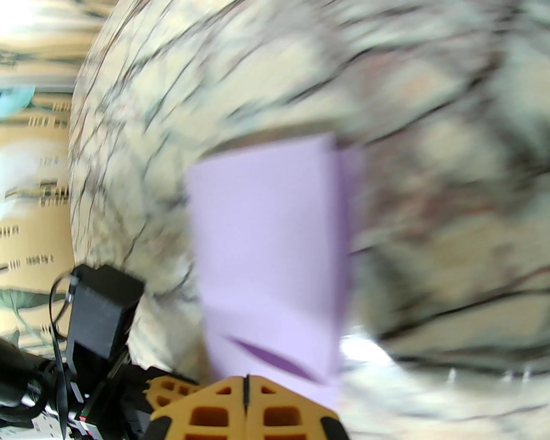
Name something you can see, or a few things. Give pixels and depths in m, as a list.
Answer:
- sheet (266,240): 0.136 m

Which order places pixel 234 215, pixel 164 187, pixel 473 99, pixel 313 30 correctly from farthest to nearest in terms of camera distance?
pixel 164 187 > pixel 234 215 > pixel 313 30 > pixel 473 99

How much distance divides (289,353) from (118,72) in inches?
13.39

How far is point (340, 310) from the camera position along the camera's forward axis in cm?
10.9

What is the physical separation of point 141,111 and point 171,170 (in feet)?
0.279

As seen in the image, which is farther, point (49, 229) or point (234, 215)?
point (49, 229)

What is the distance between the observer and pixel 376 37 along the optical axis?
0.083m

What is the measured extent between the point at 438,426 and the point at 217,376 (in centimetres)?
14.9

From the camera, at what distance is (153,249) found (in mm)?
231

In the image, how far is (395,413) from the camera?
88 millimetres

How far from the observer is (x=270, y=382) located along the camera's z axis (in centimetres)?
7.9

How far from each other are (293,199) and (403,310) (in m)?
0.065

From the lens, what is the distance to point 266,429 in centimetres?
5.5

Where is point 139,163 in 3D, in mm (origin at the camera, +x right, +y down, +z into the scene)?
(-97, -53, 239)

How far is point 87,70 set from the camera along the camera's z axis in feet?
1.445

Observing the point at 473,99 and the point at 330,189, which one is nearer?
the point at 473,99

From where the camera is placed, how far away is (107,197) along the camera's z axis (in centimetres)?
32.1

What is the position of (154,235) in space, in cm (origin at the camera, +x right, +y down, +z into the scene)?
(-7.7, 1.0, 22.7)
